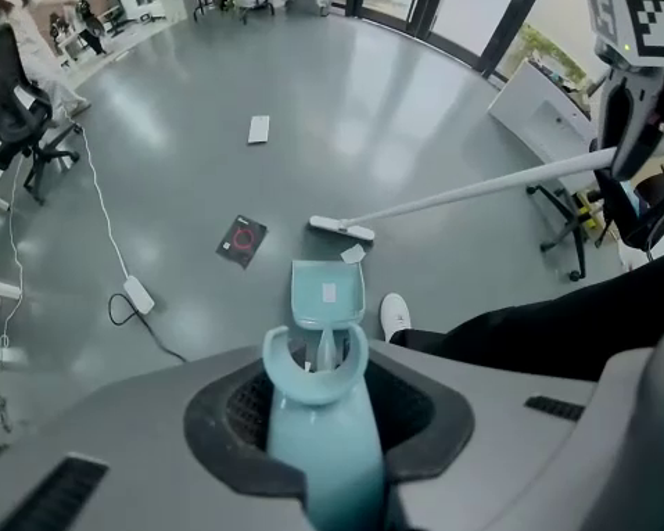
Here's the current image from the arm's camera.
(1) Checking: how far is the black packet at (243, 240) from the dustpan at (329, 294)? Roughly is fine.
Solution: Between the black packet at (243, 240) and the dustpan at (329, 294), the distance is 39 cm.
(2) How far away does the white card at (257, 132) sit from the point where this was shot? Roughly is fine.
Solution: Seen from the camera, the white card at (257, 132) lies at a depth of 88 cm.
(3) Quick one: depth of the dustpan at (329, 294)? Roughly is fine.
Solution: The estimated depth of the dustpan at (329, 294) from the camera is 75 cm.
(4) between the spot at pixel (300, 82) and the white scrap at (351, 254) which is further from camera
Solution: In terms of distance to the camera, between the spot at pixel (300, 82) and the white scrap at (351, 254) the larger belongs to the spot at pixel (300, 82).
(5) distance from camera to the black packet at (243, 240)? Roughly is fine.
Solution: From the lens, the black packet at (243, 240) is about 76 cm away.
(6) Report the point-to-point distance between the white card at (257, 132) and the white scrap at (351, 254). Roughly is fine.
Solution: The distance separating the white card at (257, 132) and the white scrap at (351, 254) is roughly 77 cm.
